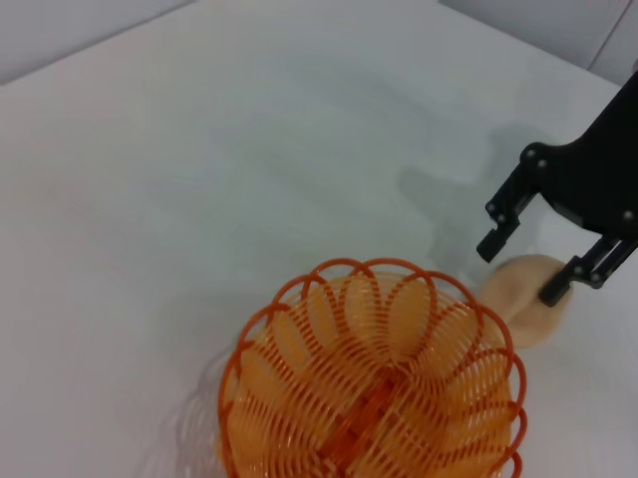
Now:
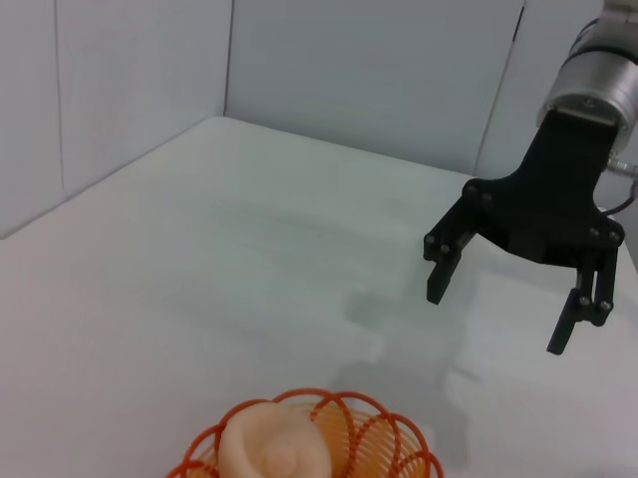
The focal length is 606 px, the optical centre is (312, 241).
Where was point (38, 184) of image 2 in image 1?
out of view
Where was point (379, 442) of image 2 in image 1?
[459, 328]
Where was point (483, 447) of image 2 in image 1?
[551, 354]
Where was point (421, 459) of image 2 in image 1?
[501, 356]
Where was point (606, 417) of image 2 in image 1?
out of view
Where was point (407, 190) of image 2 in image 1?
[517, 72]
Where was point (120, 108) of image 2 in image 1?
out of view
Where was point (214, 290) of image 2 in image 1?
[304, 137]
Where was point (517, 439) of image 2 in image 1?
[586, 354]
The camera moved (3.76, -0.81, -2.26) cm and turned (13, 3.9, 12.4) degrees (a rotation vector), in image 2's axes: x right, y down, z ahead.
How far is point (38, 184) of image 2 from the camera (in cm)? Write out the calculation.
In image 1: out of view, so can't triangulate
Depth ≈ 57.4 cm
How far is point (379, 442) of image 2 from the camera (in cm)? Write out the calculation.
In image 1: (459, 328)
Lens distortion: small
Without the rotation = (459, 328) rotated by (-13, -3.9, -12.4) degrees = (454, 441)
Disparity in x = 454 − 379 = 75 px
Pixels from centre = 454 − 312 = 142 px
Depth = (focal length × move right − pixels from centre × move ahead) / disparity = (606 × 3.76 − 142 × (-2.26)) / 75 = (2278.56 − (-320.92)) / 75 = 2599.48 / 75 = 34.7 cm
